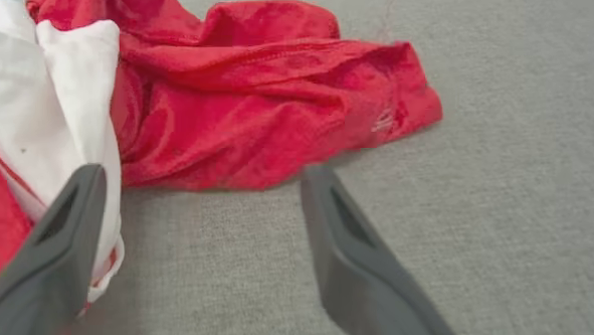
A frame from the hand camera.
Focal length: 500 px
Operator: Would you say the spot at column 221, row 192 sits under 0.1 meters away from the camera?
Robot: no
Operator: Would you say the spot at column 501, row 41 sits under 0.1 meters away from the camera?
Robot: no
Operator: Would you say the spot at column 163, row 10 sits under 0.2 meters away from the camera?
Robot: no
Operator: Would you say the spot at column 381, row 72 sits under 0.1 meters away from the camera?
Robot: no
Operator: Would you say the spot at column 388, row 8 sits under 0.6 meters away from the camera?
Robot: yes
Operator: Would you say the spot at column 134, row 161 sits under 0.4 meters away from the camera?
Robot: yes
